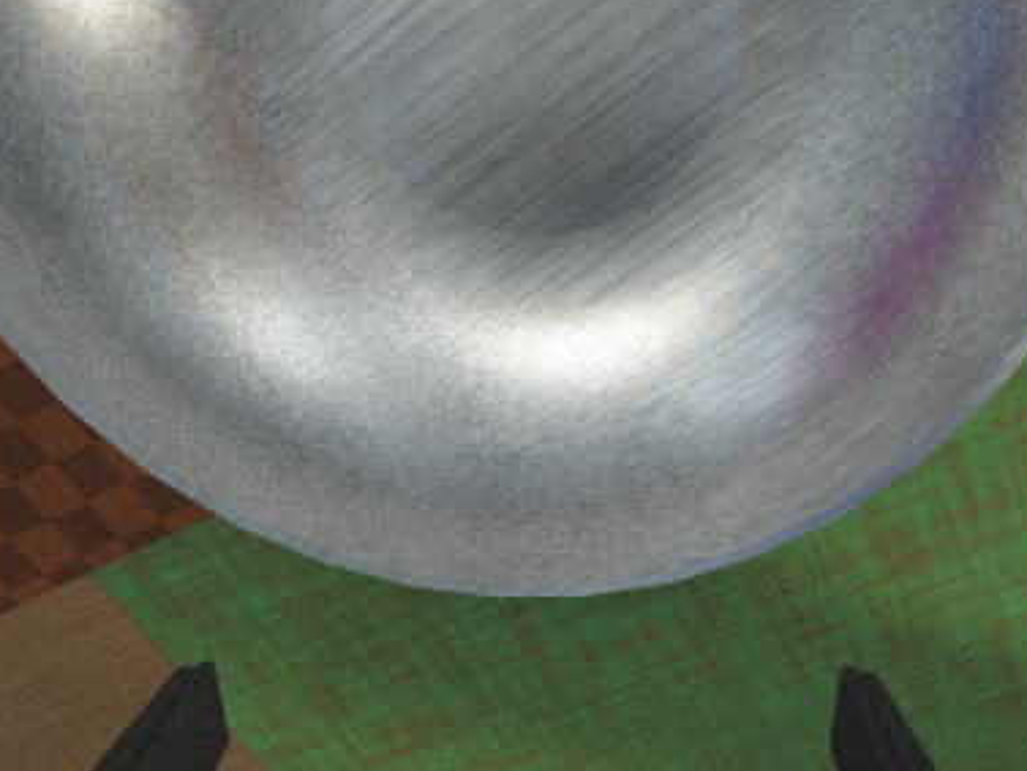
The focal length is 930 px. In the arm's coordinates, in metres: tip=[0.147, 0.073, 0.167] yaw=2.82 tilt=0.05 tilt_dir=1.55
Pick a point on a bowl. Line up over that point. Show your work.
Bowl: at (521, 88)
Spot straight below the gripper: (549, 401)
Gap right in the picture ≈ -0.005 m
Gap up in the picture ≈ 0.063 m
Picture right, in the arm's axes = (cos(yaw), sin(yaw)) = (cos(2.82), sin(2.82)) = (-0.949, 0.316)
Picture up, in the arm's axes = (-sin(yaw), cos(yaw)) = (-0.316, -0.949)
Move = gap right · picture right + gap up · picture up = -0.005 · (-0.949, 0.316) + 0.063 · (-0.316, -0.949) = (-0.015, -0.061) m
Target = tip + move = (0.147, 0.073) + (-0.015, -0.061) = (0.132, 0.012) m
Distance to move = √((-0.015)² + (-0.061)²) = 0.063 m
Lined up before moving (within 0.02 m)? 0.063 ≥ 0.02, so no
